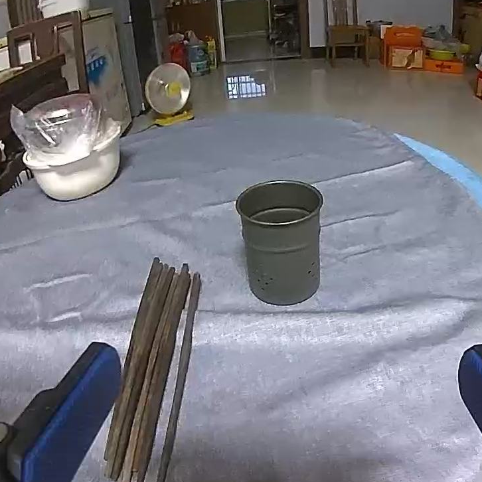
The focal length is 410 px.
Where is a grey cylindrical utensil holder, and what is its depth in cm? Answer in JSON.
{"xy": [281, 211], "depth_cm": 41.9}
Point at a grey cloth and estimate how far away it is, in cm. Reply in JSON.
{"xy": [329, 445], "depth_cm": 27.9}
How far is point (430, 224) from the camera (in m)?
0.520
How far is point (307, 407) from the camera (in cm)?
31.1
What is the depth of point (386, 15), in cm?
433.8
